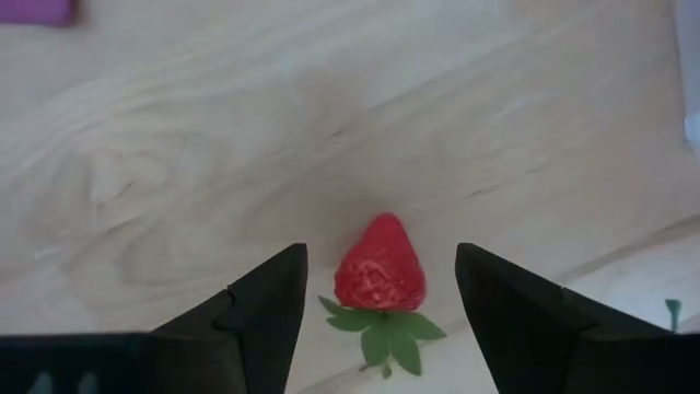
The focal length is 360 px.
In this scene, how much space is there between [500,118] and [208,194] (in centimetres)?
11.0

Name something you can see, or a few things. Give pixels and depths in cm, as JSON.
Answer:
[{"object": "small strawberry", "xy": [381, 268], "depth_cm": 10.9}]

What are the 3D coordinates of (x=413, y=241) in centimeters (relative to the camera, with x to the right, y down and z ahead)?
(2.4, 1.6, 13.8)

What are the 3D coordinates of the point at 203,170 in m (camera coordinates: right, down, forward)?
(-0.053, -0.011, 0.126)

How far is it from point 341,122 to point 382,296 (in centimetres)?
6.1

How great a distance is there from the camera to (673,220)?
0.145m

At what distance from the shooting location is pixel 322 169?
0.129 metres

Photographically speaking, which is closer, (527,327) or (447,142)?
(527,327)

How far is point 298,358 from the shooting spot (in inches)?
5.75

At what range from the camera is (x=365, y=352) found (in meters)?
0.148

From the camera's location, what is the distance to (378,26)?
4.67 inches

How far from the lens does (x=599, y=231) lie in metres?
0.143

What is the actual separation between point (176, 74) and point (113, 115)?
0.085ft

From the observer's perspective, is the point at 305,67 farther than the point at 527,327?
Yes

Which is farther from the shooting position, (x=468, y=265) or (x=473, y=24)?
(x=473, y=24)

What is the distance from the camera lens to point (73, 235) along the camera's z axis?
0.418 feet

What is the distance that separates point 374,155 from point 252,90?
0.048 meters

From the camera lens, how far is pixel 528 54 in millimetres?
124
